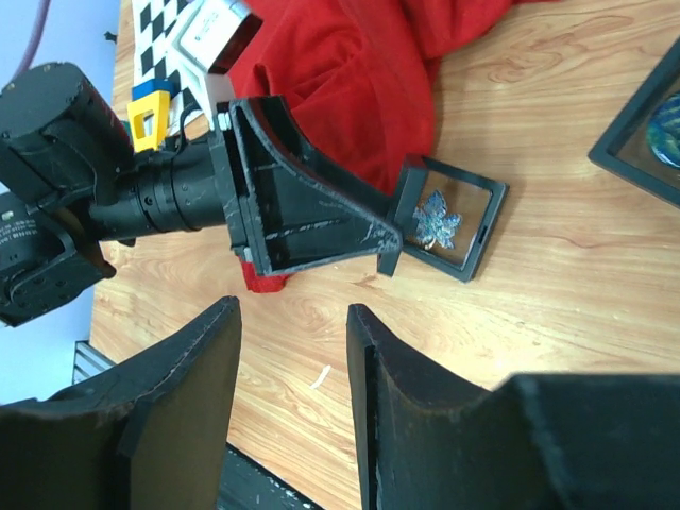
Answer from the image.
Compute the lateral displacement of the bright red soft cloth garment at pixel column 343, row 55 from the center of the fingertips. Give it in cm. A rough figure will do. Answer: right 3
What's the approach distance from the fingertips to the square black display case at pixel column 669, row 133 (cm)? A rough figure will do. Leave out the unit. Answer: 11
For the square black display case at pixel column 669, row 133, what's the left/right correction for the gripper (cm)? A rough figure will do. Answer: right 19
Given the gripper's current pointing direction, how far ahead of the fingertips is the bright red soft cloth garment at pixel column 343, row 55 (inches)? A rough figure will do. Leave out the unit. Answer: 11
